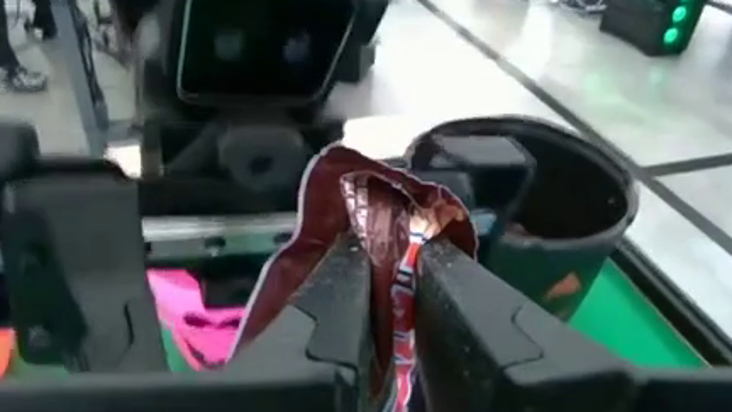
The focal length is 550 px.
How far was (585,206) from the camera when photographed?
0.494 meters

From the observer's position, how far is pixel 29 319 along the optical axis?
0.131 metres

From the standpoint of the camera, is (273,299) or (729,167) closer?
(273,299)

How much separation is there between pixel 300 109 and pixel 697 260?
6.663 feet

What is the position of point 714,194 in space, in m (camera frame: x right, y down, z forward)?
(1.335, -0.050, 2.185)

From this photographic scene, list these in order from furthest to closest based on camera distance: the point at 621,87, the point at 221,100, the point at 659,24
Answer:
the point at 659,24 → the point at 621,87 → the point at 221,100

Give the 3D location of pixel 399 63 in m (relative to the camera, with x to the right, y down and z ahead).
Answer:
(0.179, -0.788, 3.003)

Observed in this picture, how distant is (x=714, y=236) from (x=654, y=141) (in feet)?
2.092

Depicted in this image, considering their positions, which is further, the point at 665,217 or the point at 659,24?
the point at 659,24

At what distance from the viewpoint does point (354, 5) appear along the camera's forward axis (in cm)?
14.5

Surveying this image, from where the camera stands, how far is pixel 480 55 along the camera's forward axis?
3159 mm

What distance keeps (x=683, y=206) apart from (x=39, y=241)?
2.344 m

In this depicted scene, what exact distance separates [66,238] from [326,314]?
8.2 centimetres

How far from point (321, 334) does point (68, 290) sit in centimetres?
8.5

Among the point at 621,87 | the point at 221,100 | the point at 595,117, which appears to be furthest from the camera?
the point at 621,87

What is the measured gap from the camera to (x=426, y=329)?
0.091 meters

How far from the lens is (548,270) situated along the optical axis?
391mm

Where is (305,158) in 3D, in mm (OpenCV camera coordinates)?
(-18, -15, 165)

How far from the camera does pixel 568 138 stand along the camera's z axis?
19.49 inches

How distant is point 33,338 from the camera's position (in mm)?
132

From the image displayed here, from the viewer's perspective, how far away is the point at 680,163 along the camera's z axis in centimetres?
233.9

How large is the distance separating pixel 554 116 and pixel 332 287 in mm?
2725
